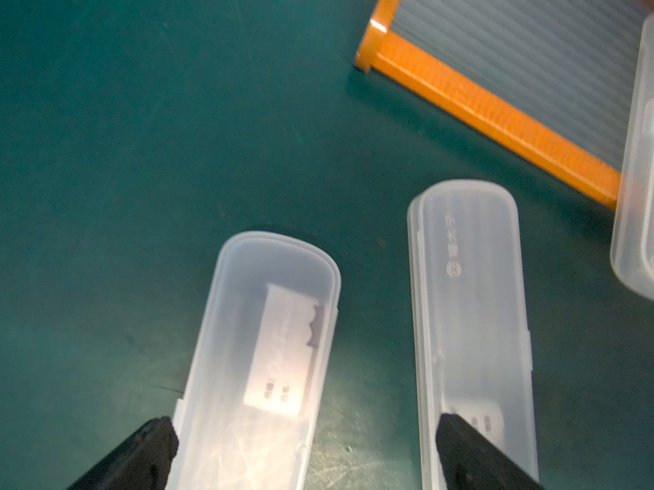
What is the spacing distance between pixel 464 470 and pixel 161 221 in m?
0.177

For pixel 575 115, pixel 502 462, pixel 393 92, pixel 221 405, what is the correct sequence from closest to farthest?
pixel 502 462 → pixel 221 405 → pixel 393 92 → pixel 575 115

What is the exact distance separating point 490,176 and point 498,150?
21mm

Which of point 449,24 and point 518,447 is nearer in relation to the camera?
point 518,447

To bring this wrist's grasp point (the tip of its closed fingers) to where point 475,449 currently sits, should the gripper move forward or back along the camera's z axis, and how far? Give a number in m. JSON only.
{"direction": "back", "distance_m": 0.020}

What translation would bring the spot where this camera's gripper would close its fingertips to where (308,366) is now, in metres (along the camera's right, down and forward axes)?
(-0.004, 0.009, 0.065)

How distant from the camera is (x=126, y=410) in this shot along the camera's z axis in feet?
0.465

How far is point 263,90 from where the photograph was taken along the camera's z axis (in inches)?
7.34

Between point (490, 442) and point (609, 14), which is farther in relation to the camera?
point (609, 14)

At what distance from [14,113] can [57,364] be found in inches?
5.36

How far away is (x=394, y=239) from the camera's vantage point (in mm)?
195

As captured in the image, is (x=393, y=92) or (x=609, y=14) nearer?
(x=393, y=92)

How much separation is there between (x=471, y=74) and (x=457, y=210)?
0.312 feet

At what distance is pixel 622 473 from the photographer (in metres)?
0.216

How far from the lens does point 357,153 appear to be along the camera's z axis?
0.644ft

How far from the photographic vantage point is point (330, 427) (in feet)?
0.548

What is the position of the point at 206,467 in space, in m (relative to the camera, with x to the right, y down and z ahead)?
(-0.066, 0.114, 0.138)

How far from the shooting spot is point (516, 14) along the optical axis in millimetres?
229

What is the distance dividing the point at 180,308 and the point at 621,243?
285mm

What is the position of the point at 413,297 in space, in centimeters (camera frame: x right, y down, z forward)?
(5.8, 3.4, 18.8)

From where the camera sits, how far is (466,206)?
0.196m

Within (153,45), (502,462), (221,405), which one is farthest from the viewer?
(153,45)

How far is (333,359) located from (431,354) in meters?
0.061

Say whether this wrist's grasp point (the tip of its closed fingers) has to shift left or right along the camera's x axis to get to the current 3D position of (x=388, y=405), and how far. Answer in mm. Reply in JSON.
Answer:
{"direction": "right", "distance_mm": 48}

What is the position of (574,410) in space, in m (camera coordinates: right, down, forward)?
(0.184, 0.116, 0.213)

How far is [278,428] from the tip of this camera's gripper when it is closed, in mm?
74

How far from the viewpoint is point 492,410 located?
0.182m
